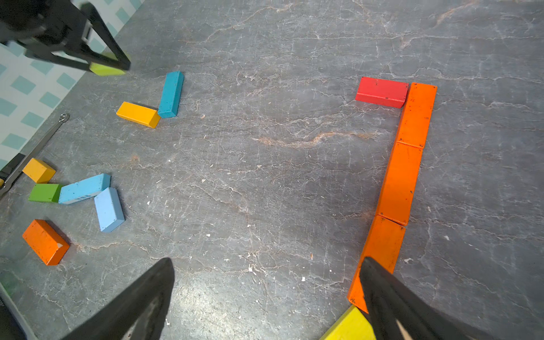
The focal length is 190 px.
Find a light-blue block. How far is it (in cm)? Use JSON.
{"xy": [87, 188], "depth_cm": 32.0}
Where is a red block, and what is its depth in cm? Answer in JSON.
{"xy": [378, 91], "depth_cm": 26.3}
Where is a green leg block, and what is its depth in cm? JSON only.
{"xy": [46, 193], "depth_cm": 33.6}
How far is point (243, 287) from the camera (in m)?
0.23
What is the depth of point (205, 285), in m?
0.24
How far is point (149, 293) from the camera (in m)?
0.08
